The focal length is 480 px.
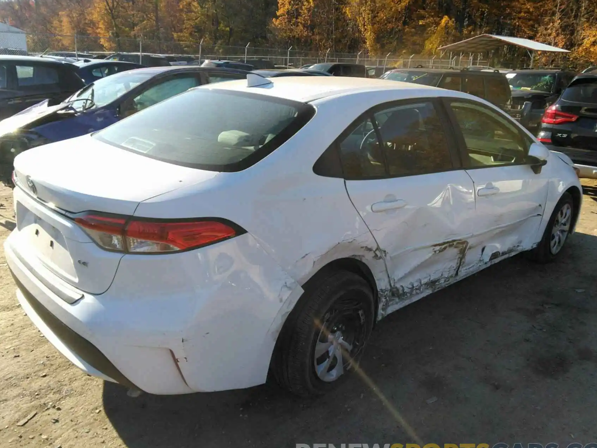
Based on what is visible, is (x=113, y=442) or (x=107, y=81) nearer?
(x=113, y=442)

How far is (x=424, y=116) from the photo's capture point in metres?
3.37

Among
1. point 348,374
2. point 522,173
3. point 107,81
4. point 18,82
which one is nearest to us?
point 348,374

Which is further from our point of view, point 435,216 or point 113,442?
point 435,216

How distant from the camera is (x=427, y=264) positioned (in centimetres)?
327

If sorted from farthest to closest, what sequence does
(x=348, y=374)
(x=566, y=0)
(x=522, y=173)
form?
(x=566, y=0), (x=522, y=173), (x=348, y=374)

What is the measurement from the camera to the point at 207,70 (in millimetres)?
7003

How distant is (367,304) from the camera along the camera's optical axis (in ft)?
9.40

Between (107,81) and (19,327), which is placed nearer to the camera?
(19,327)

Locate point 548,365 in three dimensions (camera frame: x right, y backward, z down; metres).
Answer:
(1.67, -3.20, 0.94)

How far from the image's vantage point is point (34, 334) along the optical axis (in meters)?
3.35

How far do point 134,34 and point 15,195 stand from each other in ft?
167

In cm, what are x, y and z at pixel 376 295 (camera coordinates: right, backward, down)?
(48, -297, 44)

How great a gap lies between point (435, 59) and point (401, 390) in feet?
119

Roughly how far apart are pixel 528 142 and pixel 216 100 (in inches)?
107

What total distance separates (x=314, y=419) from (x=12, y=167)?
191 inches

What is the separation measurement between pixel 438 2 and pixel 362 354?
1801 inches

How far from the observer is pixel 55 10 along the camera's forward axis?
69632mm

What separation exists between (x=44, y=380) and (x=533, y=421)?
111 inches

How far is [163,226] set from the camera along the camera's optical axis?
6.66ft

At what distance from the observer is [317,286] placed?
2.53 m

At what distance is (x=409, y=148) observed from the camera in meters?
3.13

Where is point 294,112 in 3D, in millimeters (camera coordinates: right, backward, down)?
(-20, -2704, -622)
